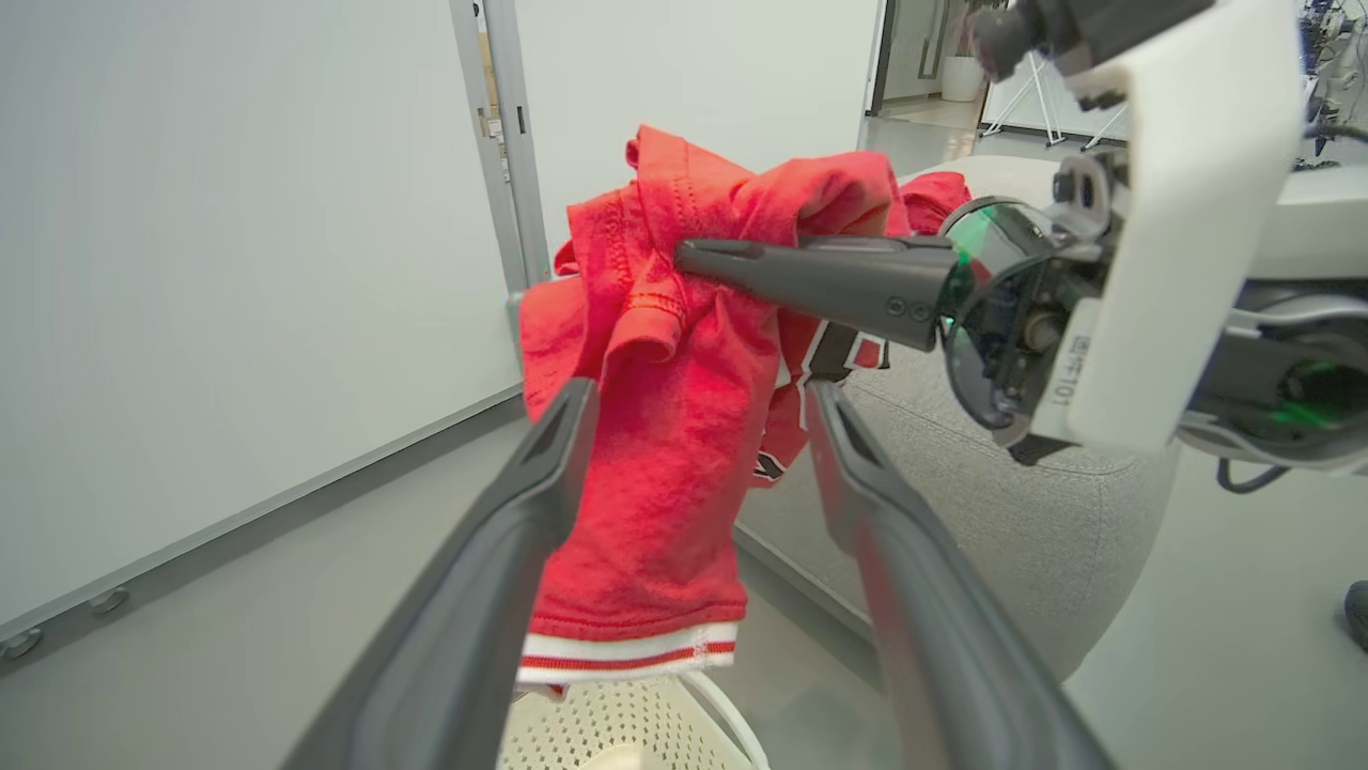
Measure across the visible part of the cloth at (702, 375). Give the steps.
True size ≈ 17.9 cm
Endpoints: (667, 673), (728, 162)
Apparent size = √((728 - 667)² + (673 - 162)²) = 515 px
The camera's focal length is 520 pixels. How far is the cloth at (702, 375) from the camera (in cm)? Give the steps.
Depth = focal length × true size / apparent size = 520 × 17.9 / 515 = 18.1 cm
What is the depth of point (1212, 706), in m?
0.52
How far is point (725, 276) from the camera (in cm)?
16.4
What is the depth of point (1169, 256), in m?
0.10
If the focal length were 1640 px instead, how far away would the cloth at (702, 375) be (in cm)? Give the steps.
Depth = focal length × true size / apparent size = 1640 × 17.9 / 515 = 57.0 cm
